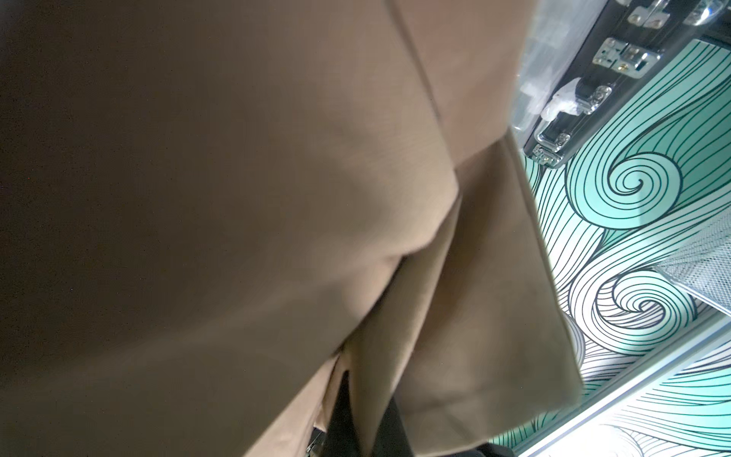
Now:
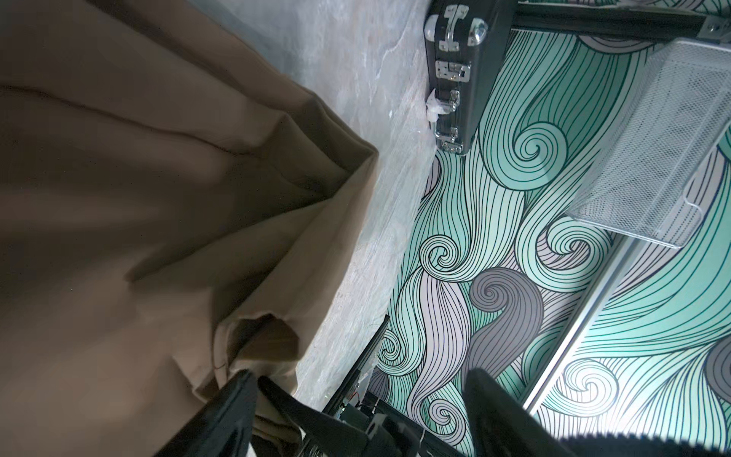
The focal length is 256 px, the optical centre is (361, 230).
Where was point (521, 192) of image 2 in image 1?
[600, 228]
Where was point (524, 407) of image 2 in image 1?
[529, 451]
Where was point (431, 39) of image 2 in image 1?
[624, 2]
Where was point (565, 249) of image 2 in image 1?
[633, 307]
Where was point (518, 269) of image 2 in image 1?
[567, 311]
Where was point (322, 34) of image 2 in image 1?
out of view
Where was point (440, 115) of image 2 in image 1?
[562, 115]
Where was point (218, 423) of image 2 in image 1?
on the gripper
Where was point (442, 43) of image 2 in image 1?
[640, 11]
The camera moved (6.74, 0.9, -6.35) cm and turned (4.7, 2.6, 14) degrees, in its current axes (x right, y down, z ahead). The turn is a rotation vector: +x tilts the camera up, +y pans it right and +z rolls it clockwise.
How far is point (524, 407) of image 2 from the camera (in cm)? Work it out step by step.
Same point in image 1: (529, 451)
Lens distortion: small, but non-square pixels can throw off triangulation
Estimated depth ≈ 64.6 cm
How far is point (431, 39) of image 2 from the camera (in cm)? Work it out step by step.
Same point in image 1: (624, 2)
Lens distortion: small, but non-square pixels can throw off triangulation
Estimated depth ≈ 27.4 cm
